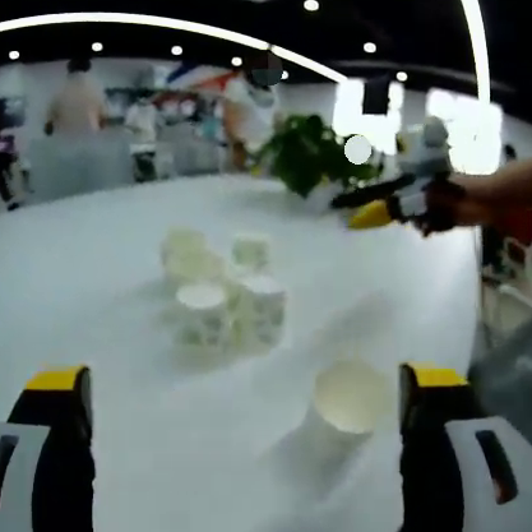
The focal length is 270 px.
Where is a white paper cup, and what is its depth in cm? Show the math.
Position in the image: (203, 328)
Edges: (203, 283), (203, 348)
Span in the image = 348 − 283 = 65 px
Physical span ≈ 7.0 cm
Depth = focal length × physical span ÷ span in the image = 270 × 7.0 ÷ 65 = 29.1 cm
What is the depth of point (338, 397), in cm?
17.4
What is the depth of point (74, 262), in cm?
47.0
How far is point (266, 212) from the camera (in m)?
0.824
